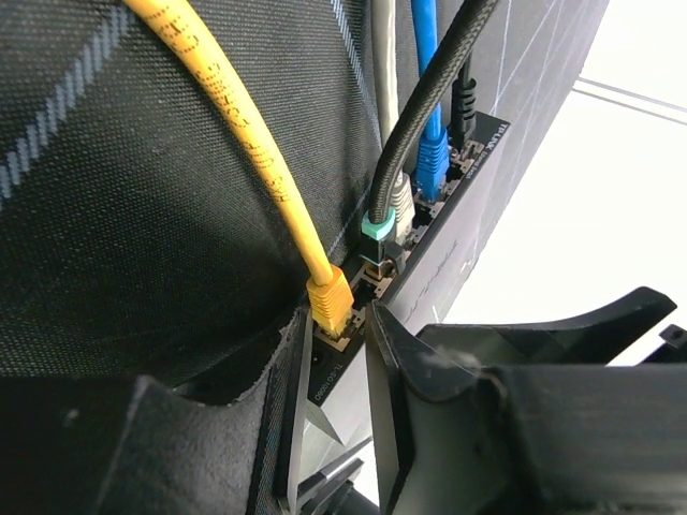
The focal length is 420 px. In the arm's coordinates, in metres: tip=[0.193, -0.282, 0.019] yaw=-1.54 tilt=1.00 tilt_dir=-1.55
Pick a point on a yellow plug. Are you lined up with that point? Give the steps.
Yellow plug: pixel (330, 305)
Going straight down, the gripper lands at: (335, 311)
Offset right in the image ≈ -0.008 m
Offset up in the image ≈ 0.018 m
Image right, in the arm's axes = (cos(yaw), sin(yaw)) = (cos(-1.54), sin(-1.54)) = (0.031, -1.000)
Image up, in the arm's axes = (-sin(yaw), cos(yaw)) = (1.000, 0.031)
Move = offset right × image right + offset up × image up = -0.008 × (0.031, -1.000) + 0.018 × (1.000, 0.031) = (0.018, 0.009) m
New position = tip + move = (0.193, -0.282) + (0.018, 0.009) = (0.211, -0.273) m
Length of the move = √(0.018² + 0.009²) = 0.02012 m
Lined up (within 0.02 m)? 0.02012 ≥ 0.02, so no
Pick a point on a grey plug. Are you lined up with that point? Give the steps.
Grey plug: pixel (399, 201)
Going straight down, the gripper lands at: (335, 311)
Offset right in the image ≈ 0.032 m
Offset up in the image ≈ 0.031 m
Image right, in the arm's axes = (cos(yaw), sin(yaw)) = (cos(-1.54), sin(-1.54)) = (0.031, -1.000)
Image up, in the arm's axes = (-sin(yaw), cos(yaw)) = (1.000, 0.031)
Move = offset right × image right + offset up × image up = 0.032 × (0.031, -1.000) + 0.031 × (1.000, 0.031) = (0.032, -0.031) m
New position = tip + move = (0.193, -0.282) + (0.032, -0.031) = (0.225, -0.313) m
Length of the move = √(0.032² + (-0.031)²) = 0.045 m
Lined up (within 0.02 m)? 0.045 ≥ 0.02, so no
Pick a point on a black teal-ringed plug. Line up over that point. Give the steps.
Black teal-ringed plug: pixel (378, 231)
Going straight down, the gripper lands at: (335, 311)
Offset right in the image ≈ 0.018 m
Offset up in the image ≈ 0.027 m
Image right, in the arm's axes = (cos(yaw), sin(yaw)) = (cos(-1.54), sin(-1.54)) = (0.031, -1.000)
Image up, in the arm's axes = (-sin(yaw), cos(yaw)) = (1.000, 0.031)
Move = offset right × image right + offset up × image up = 0.018 × (0.031, -1.000) + 0.027 × (1.000, 0.031) = (0.028, -0.017) m
New position = tip + move = (0.193, -0.282) + (0.028, -0.017) = (0.221, -0.299) m
Length of the move = √(0.028² + (-0.017)²) = 0.033 m
Lined up before moving (within 0.02 m)? 0.033 ≥ 0.02, so no
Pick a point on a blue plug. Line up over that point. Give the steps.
Blue plug: pixel (432, 161)
Going straight down, the gripper lands at: (335, 311)
Offset right in the image ≈ 0.057 m
Offset up in the image ≈ 0.030 m
Image right, in the arm's axes = (cos(yaw), sin(yaw)) = (cos(-1.54), sin(-1.54)) = (0.031, -1.000)
Image up, in the arm's axes = (-sin(yaw), cos(yaw)) = (1.000, 0.031)
Move = offset right × image right + offset up × image up = 0.057 × (0.031, -1.000) + 0.030 × (1.000, 0.031) = (0.032, -0.056) m
New position = tip + move = (0.193, -0.282) + (0.032, -0.056) = (0.225, -0.338) m
Length of the move = √(0.032² + (-0.056)²) = 0.064 m
Lined up before moving (within 0.02 m)? 0.064 ≥ 0.02, so no
